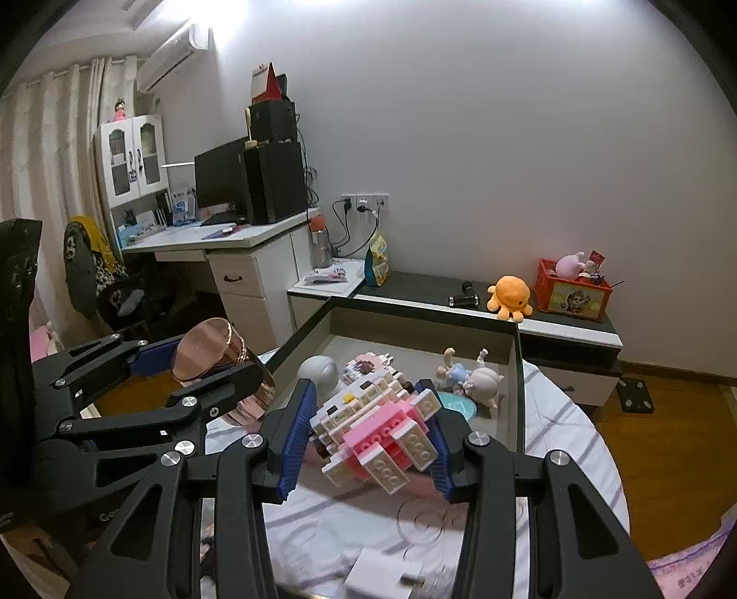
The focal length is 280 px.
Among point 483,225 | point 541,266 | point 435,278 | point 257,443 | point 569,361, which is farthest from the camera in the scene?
point 435,278

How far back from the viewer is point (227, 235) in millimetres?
1090

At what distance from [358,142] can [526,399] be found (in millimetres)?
1265

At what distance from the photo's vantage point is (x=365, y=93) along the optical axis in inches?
39.50

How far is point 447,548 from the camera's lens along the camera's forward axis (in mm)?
166

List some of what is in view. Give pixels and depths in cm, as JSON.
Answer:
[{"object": "grey ball", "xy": [318, 371], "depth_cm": 27.8}, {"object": "round white counter", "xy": [566, 433], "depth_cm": 23.6}, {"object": "small doll", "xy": [474, 376], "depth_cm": 28.9}]

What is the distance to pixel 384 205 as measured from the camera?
4.143 feet

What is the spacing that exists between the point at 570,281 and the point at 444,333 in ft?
2.89

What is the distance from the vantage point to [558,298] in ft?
3.10

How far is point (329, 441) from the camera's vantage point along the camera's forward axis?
0.09m

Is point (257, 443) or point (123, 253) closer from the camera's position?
point (257, 443)

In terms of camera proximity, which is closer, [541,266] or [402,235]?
[541,266]

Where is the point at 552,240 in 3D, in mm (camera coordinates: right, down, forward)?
(844, -337, 1029)

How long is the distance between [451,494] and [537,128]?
1315mm

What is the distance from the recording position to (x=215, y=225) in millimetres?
1414

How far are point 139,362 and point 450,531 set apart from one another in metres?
0.26

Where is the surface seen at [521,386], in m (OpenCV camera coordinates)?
(0.161, 0.072, 0.249)

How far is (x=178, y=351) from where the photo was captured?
0.447 feet
